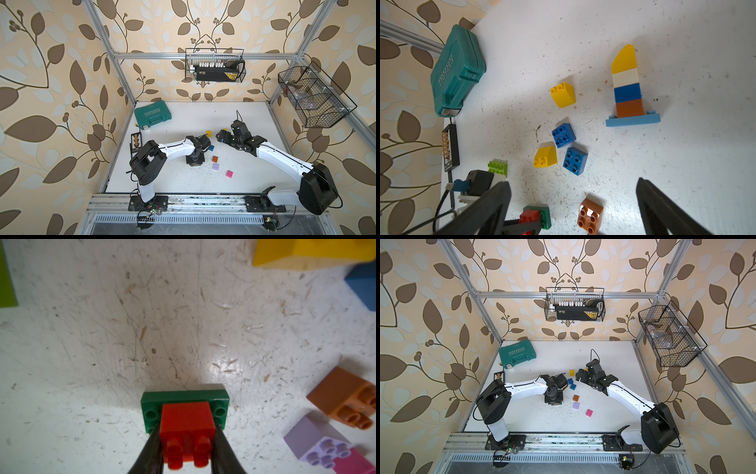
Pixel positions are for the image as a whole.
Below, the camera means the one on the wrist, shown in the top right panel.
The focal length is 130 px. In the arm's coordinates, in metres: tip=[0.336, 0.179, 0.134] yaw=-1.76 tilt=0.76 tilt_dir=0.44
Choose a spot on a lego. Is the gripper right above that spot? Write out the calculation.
Lego: at (575, 161)
Spot straight below the gripper: (612, 160)
Error right in the picture ≈ -0.052 m
Error up in the picture ≈ -0.003 m
Picture right, in the arm's axes = (cos(yaw), sin(yaw)) = (cos(-1.76), sin(-1.76)) = (-0.188, -0.982)
Picture up, in the arm's axes = (-sin(yaw), cos(yaw)) = (0.982, -0.188)
Move = error right × picture right + error up × picture up = -0.052 × (-0.188, -0.982) + (-0.003) × (0.982, -0.188) = (0.007, 0.052) m
Goal = tip + move = (0.336, 0.179) + (0.007, 0.052) = (0.343, 0.231) m
Length of the move = √(0.007² + 0.052²) = 0.052 m
Lined up (within 0.02 m)? 0.052 ≥ 0.02, so no
